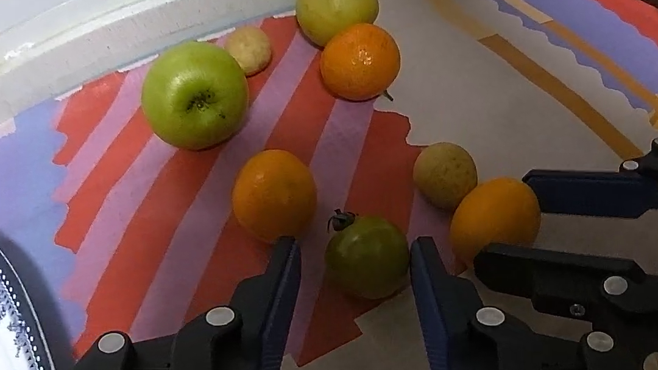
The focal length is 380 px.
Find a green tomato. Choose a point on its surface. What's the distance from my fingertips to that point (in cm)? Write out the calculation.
Where the fingertips would meet: pixel (356, 249), depth ≈ 13.1 cm
Green tomato: pixel (365, 258), depth ≈ 11.5 cm
Ahead = object depth − fingertip depth = 11.5 − 13.1 = -1.6 cm
Right of the fingertips ≈ 0.3 cm
Down from the fingertips ≈ -0.1 cm
Distance = √(ahead² + right² + down²) = √((-1.6)² + 0.3² + (-0.1)²) = 1.6 cm
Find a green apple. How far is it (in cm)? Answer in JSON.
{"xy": [196, 88], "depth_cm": 14.2}
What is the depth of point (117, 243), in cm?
13.0
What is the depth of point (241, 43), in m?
0.194
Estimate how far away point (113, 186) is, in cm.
14.8
